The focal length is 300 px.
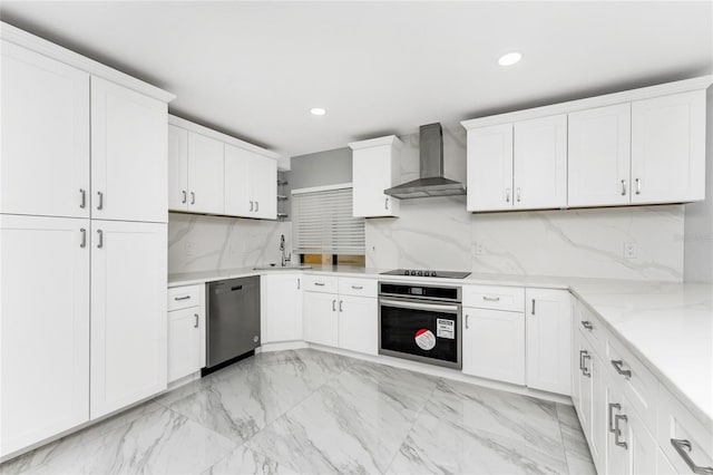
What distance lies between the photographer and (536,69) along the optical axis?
2.10m

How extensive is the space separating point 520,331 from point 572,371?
1.27 feet

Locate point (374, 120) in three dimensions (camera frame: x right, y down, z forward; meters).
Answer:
(0.18, -1.17, 3.04)

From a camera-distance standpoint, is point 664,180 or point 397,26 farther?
point 664,180

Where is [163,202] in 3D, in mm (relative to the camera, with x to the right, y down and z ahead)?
(-1421, -258, 2219)

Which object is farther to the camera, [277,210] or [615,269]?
[277,210]

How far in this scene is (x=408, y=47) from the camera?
1.88 metres

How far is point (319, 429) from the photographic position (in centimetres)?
194

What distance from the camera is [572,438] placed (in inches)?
72.2

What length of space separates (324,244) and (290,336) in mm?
1287

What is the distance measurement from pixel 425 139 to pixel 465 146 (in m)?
0.42

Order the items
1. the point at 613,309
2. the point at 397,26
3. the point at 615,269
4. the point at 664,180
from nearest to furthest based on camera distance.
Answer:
1. the point at 613,309
2. the point at 397,26
3. the point at 664,180
4. the point at 615,269

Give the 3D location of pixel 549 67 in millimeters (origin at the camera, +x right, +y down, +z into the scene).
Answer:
(1324, -1164, 2068)

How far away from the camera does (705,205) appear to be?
2.19 meters

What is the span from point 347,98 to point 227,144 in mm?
1432

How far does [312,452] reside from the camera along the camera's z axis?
1735 mm

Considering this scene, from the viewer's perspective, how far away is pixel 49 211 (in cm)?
167

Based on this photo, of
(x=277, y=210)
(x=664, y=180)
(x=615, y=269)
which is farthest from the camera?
(x=277, y=210)

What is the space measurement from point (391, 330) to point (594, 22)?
8.45 ft

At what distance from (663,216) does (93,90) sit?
4.12 m

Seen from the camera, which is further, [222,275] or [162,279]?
[222,275]

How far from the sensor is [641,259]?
243 centimetres

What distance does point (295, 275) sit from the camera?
3387 mm
